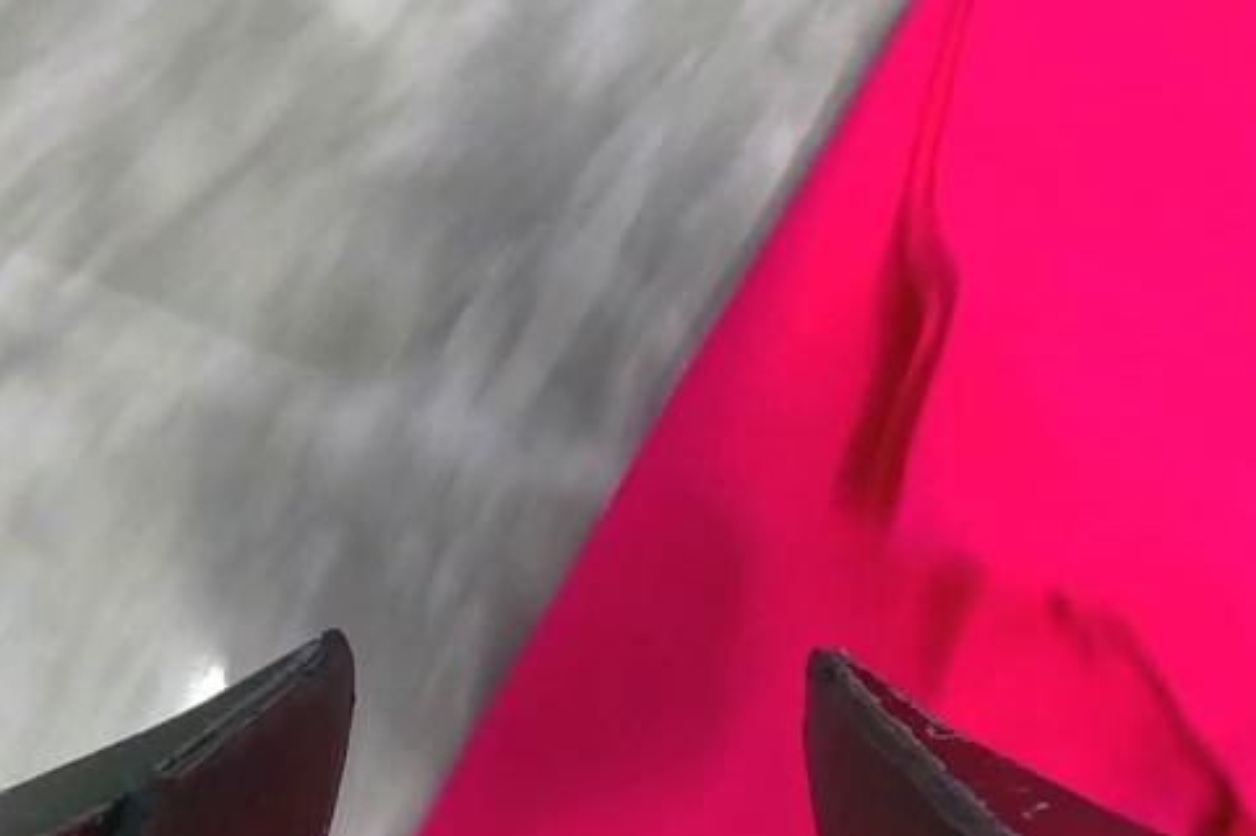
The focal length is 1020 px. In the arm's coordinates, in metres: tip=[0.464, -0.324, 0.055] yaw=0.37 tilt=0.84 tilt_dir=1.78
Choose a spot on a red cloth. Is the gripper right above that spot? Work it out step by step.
Red cloth: pixel (1155, 569)
Going straight down, the gripper lands at: (556, 644)
Gap right in the image ≈ 0.113 m
Gap up in the image ≈ 0.013 m
Image right, in the arm's axes = (cos(yaw), sin(yaw)) = (cos(0.37), sin(0.37)) = (0.932, 0.362)
Image up, in the arm's axes = (-sin(yaw), cos(yaw)) = (-0.362, 0.932)
Move = gap right × image right + gap up × image up = 0.113 × (0.932, 0.362) + 0.013 × (-0.362, 0.932) = (0.101, 0.053) m
Target = tip + move = (0.464, -0.324) + (0.101, 0.053) = (0.565, -0.271) m
Distance to move = √(0.101² + 0.053²) = 0.114 m
Lined up (within 0.02 m)? 0.114 ≥ 0.02, so no
